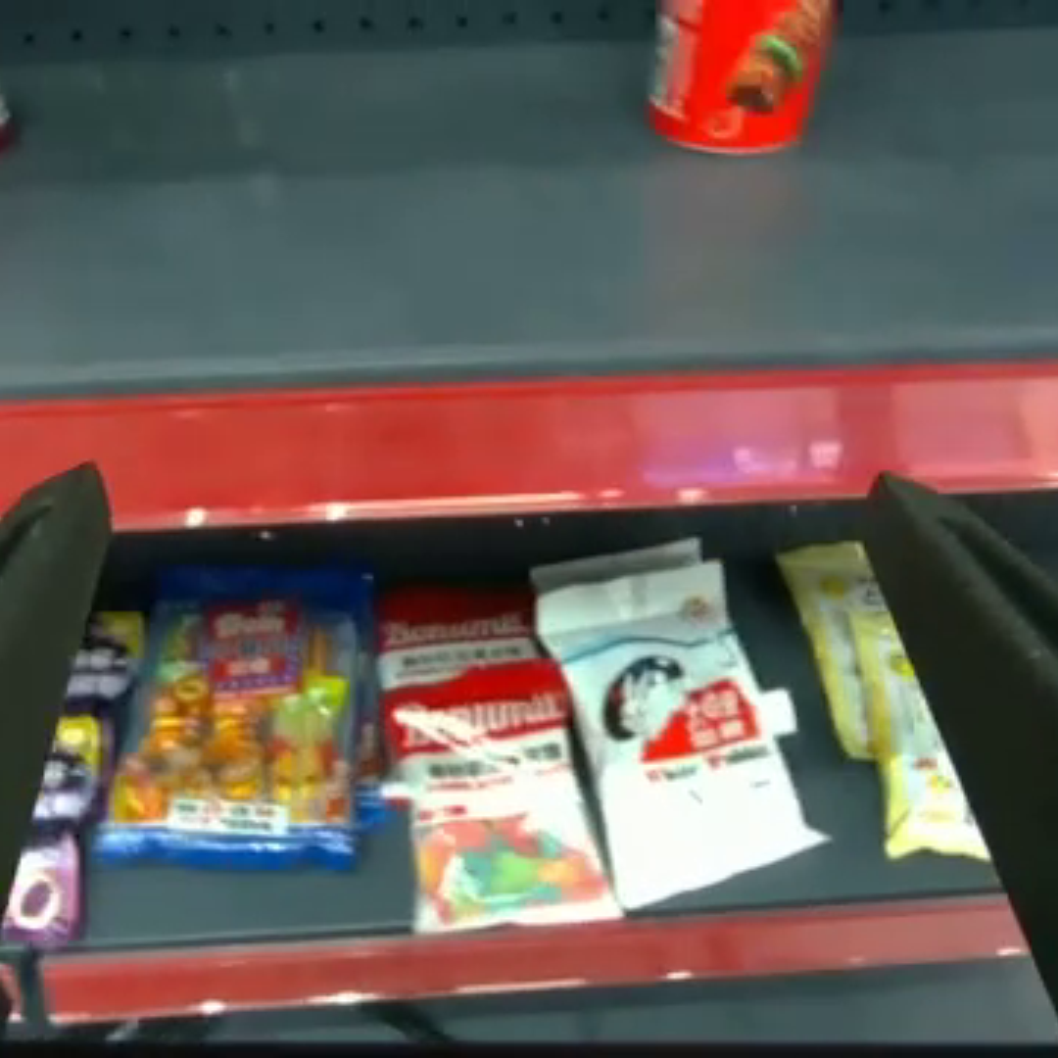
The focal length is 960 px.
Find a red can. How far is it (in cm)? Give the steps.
Pixel: (736, 45)
Endpoints: (653, 76), (818, 76)
Apparent size = 818 − 653 = 165 px
True size ≈ 6.5 cm
Depth = focal length × true size / apparent size = 960 × 6.5 / 165 = 37.8 cm
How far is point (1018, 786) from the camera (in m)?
0.09
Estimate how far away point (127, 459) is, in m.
0.29
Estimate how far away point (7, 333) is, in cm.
30.8
